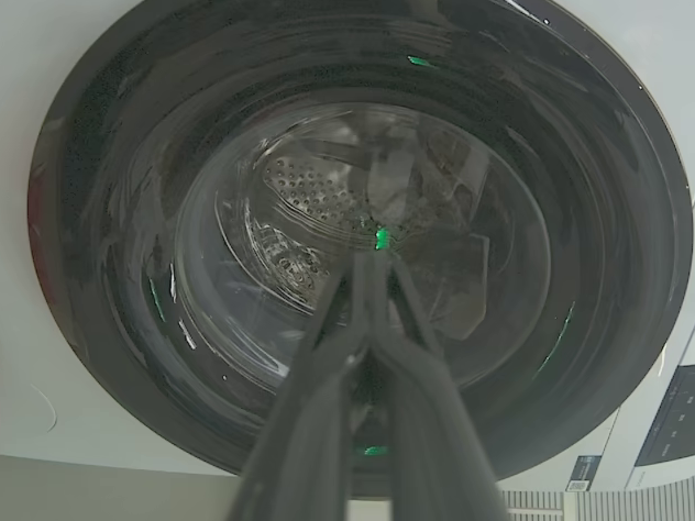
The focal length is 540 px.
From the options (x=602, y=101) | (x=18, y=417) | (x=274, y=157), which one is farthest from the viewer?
(x=18, y=417)

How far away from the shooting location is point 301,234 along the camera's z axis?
1.582 ft

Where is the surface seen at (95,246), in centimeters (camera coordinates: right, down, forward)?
(-19.3, -1.1, 42.3)

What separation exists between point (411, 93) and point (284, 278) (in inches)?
9.08

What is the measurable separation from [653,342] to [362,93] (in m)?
0.310

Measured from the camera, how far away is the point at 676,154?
351 millimetres

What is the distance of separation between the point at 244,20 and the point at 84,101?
4.93 inches

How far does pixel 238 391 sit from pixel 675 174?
1.333 ft

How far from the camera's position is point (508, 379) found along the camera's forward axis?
0.470m

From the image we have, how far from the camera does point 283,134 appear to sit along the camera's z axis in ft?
1.266

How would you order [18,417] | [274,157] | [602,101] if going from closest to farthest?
1. [602,101]
2. [274,157]
3. [18,417]

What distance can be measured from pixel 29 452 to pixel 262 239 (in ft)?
1.356

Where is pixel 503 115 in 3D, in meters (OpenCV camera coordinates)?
(0.102, -0.095, 0.343)

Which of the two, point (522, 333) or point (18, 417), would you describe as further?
point (18, 417)

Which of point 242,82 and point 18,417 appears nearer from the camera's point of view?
point 242,82

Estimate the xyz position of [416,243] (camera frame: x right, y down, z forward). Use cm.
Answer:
(6.0, -1.5, 47.1)

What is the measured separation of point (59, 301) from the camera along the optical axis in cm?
45.2

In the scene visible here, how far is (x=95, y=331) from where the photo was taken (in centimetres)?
46.6

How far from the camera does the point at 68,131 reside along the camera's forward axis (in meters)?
0.368

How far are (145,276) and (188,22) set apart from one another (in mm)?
211

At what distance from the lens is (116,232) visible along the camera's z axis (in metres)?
0.417

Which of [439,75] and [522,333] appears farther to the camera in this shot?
[522,333]

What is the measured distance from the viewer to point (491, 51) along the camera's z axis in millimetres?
314
